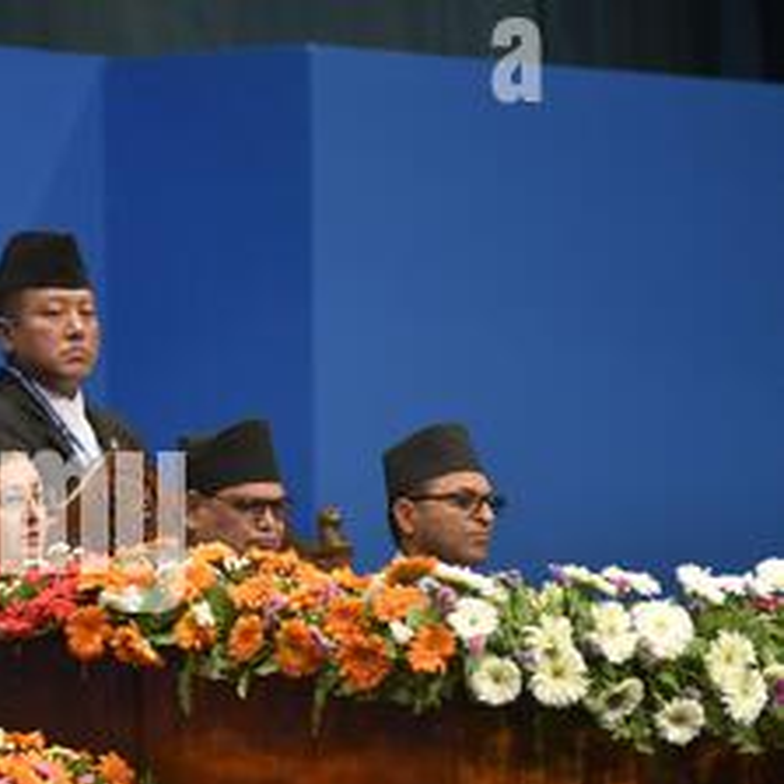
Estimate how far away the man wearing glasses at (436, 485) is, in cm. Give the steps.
Edge pixels: (445, 422), (445, 562)
Real size ≈ 23.4 cm
Size in the image = 562 − 422 = 140 px
Focal length ≈ 6670 px
Distance = focal length × real size ÷ size in the image = 6670 × 23.4 ÷ 140 = 1114.8 cm
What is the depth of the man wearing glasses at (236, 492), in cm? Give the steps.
Edge pixels: (243, 418), (243, 551)
Real size ≈ 21.1 cm
Size in the image = 551 − 418 = 133 px
Distance = focal length × real size ÷ size in the image = 6670 × 21.1 ÷ 133 = 1058.2 cm
